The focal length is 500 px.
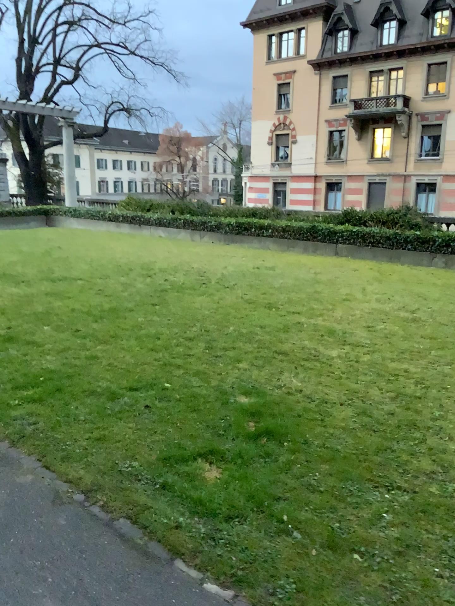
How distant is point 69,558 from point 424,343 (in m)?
3.83

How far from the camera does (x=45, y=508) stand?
2.40 m

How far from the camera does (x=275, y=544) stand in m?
2.14

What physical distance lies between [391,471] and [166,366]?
210cm

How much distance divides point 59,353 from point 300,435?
2462mm

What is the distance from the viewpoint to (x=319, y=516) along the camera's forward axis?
2.34 meters

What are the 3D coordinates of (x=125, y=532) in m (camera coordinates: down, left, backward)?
(1.05, 0.45, -2.23)

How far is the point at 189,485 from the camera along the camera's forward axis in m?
2.57

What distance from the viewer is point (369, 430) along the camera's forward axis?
3127 mm

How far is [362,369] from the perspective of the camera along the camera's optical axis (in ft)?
13.6

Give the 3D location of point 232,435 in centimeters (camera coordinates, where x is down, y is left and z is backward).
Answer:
(85, -3, -307)

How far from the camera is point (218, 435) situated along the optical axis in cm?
308

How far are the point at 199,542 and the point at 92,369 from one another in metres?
2.27

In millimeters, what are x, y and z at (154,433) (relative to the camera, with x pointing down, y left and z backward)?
(847, 448, -3119)

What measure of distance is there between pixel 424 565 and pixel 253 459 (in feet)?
3.40

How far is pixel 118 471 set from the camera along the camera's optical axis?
2701mm

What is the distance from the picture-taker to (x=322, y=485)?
257 centimetres
